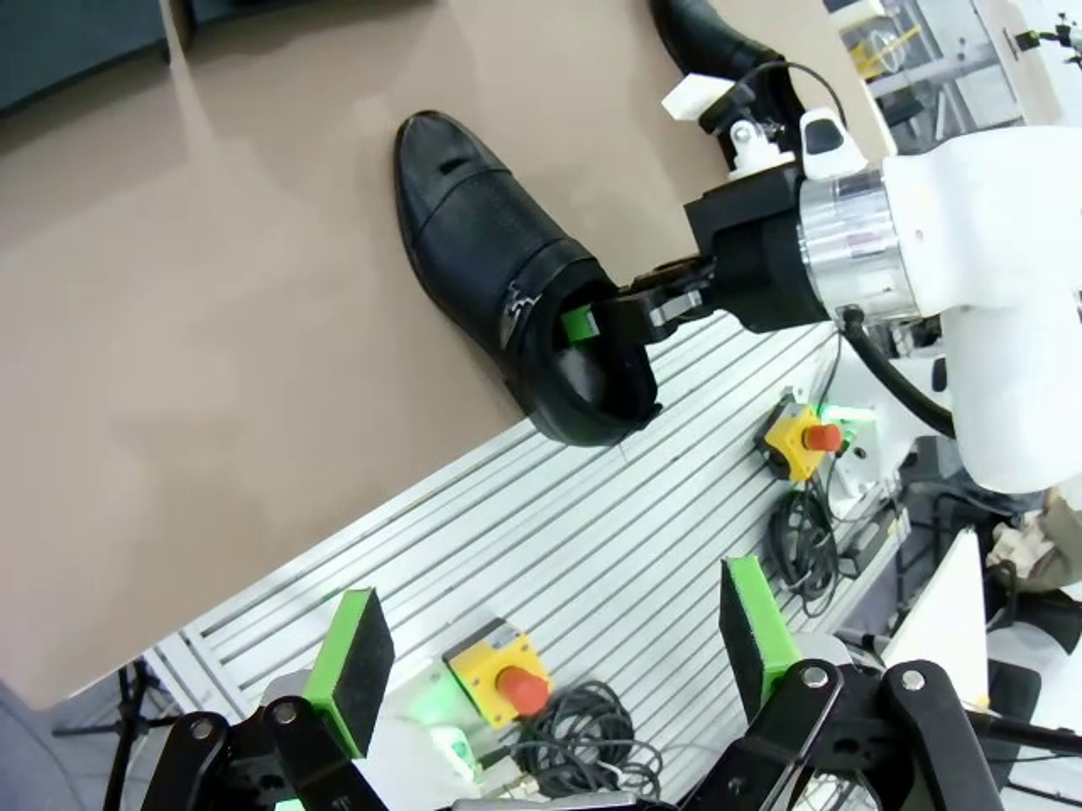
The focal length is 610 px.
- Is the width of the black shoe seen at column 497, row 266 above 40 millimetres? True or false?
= true
